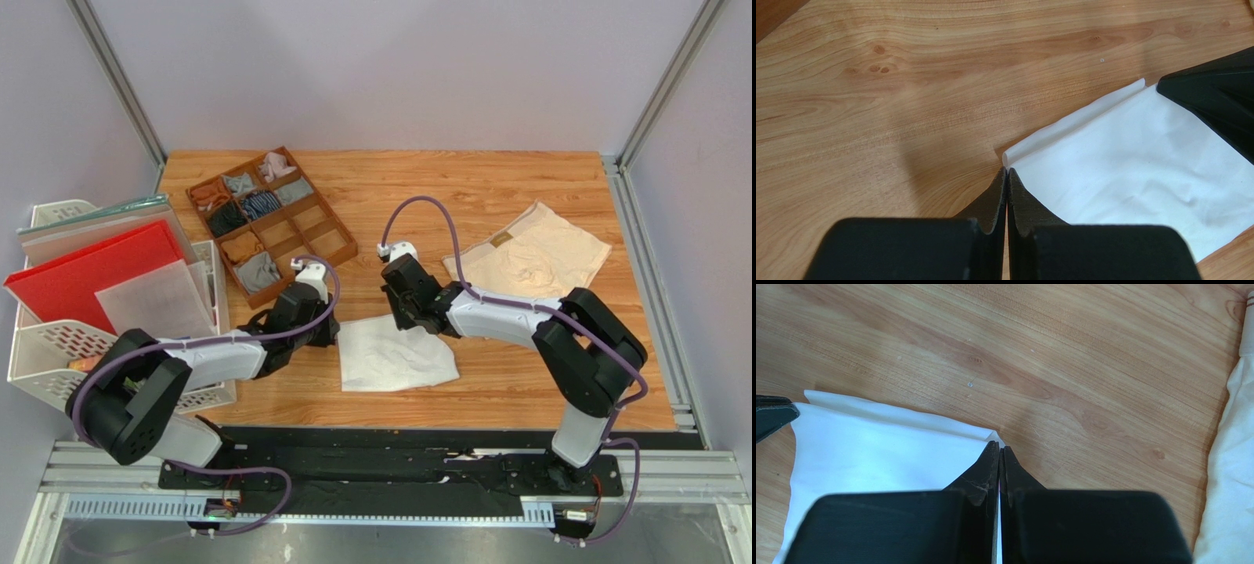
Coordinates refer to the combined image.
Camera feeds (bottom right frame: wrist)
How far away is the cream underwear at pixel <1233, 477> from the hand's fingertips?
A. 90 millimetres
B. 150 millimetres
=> B
